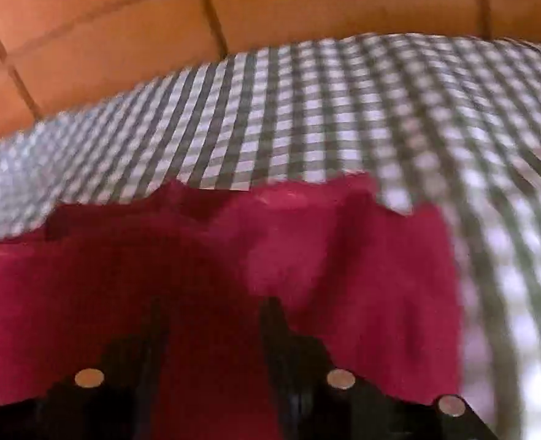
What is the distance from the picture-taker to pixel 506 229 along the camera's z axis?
0.596ft

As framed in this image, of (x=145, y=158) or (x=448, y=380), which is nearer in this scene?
(x=448, y=380)

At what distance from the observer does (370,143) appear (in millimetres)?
293

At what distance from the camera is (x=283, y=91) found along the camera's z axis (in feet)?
1.246

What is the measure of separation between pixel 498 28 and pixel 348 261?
18.53 inches

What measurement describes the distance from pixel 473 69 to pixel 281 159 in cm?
23.8

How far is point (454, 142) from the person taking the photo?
0.254 meters

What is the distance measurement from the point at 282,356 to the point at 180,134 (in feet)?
1.080

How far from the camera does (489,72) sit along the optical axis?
0.327 meters

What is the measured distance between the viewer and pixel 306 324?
162mm

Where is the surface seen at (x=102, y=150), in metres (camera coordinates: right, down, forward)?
(-0.197, -0.084, 0.410)

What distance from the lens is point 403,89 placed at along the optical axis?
33.0cm

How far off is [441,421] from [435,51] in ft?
1.305

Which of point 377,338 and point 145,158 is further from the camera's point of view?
point 145,158

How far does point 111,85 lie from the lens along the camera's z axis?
0.528 m

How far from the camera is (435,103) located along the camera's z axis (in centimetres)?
29.8

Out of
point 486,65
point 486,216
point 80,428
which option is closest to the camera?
point 80,428

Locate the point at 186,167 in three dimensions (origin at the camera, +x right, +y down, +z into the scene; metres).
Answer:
(-0.075, -0.047, 0.330)

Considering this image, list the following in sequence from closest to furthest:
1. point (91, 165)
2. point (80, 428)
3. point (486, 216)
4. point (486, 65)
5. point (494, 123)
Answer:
point (80, 428) → point (486, 216) → point (494, 123) → point (486, 65) → point (91, 165)

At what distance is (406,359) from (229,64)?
1.376 feet

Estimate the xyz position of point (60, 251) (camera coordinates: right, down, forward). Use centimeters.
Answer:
(-13.8, 2.1, 22.2)

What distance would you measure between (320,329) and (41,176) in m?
0.418

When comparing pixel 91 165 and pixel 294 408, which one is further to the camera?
pixel 91 165
